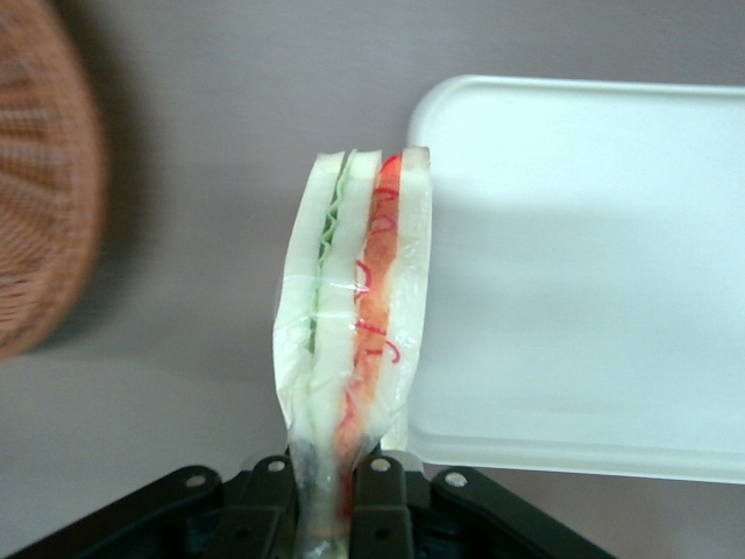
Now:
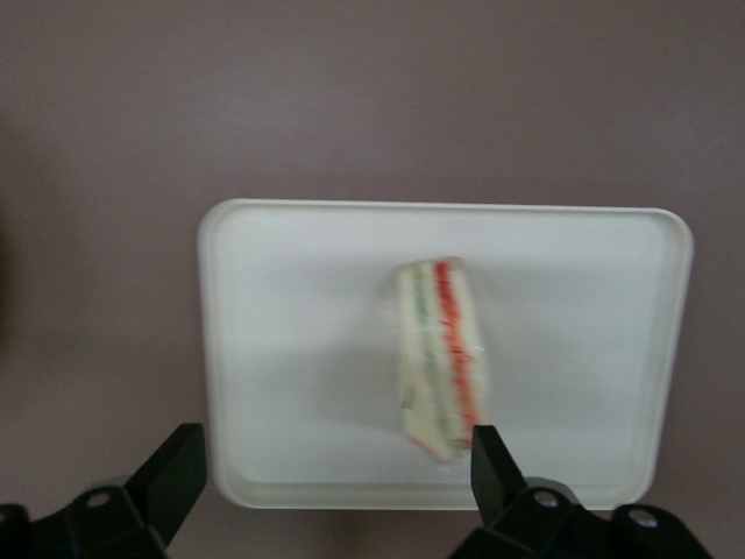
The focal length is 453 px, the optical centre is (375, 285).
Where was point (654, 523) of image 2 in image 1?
on the gripper
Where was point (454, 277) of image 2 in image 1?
out of view
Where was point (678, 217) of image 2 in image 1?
out of view
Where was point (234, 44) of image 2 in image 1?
out of view
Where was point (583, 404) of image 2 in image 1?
out of view
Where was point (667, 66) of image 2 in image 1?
out of view
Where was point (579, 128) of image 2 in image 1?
out of view
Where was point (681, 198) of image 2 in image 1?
out of view
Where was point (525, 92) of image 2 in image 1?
out of view
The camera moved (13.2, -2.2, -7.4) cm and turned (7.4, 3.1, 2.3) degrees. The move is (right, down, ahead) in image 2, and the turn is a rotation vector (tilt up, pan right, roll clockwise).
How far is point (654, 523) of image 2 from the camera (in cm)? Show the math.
In image 1: it moves with the camera, so can't triangulate
Depth by eye: about 9.2 cm
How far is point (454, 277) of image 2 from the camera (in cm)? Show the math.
In image 1: out of view, so can't triangulate
Depth by eye: about 34.2 cm
